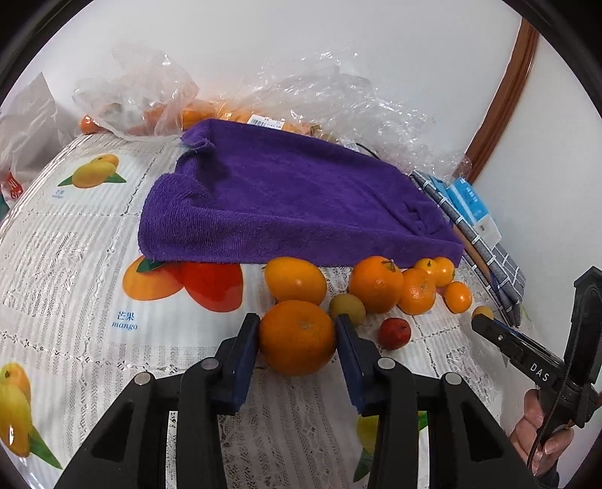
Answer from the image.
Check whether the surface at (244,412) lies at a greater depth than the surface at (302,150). No
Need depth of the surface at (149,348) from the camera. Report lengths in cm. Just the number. 10.0
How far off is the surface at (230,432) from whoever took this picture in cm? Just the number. 8.7
